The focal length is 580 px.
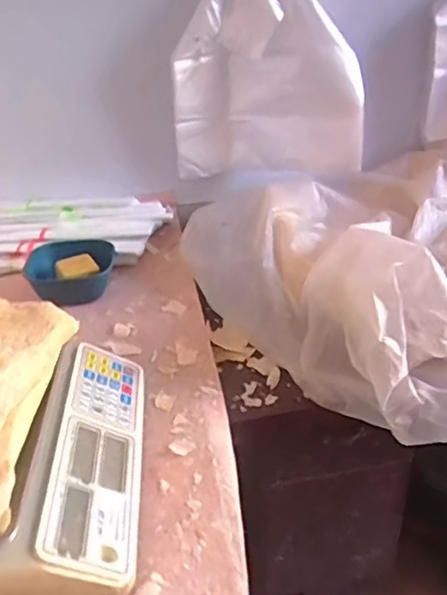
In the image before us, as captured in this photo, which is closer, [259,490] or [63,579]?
[63,579]

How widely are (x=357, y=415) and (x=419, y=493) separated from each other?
555 millimetres

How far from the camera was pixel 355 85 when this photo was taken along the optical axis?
114.9 cm

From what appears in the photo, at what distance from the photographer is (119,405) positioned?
0.714 metres

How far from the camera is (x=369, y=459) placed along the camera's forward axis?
1.050 metres

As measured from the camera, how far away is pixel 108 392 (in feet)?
2.366

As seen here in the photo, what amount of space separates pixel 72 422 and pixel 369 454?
0.597 meters

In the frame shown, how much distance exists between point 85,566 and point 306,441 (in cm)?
50.8

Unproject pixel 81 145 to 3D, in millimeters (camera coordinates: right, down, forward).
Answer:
(-320, -342, 1288)

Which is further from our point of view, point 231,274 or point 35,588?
point 231,274

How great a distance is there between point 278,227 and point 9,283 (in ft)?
1.723

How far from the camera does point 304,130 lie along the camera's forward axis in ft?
3.937

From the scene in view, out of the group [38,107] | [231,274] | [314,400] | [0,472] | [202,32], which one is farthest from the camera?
[38,107]

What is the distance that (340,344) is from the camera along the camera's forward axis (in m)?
0.822

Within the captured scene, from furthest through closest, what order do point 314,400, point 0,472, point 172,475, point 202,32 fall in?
point 202,32 > point 314,400 > point 172,475 > point 0,472

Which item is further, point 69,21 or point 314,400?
point 69,21

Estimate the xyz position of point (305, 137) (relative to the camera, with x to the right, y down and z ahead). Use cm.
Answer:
(17.4, -33.8, 120.6)

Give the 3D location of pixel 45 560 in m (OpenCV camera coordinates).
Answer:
(-0.152, 0.224, 0.509)

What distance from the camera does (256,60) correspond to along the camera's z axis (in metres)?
1.133

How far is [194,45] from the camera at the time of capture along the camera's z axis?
1.110m

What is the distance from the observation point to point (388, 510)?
1.178m

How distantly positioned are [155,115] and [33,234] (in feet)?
1.148

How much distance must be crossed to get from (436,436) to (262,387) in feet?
0.817
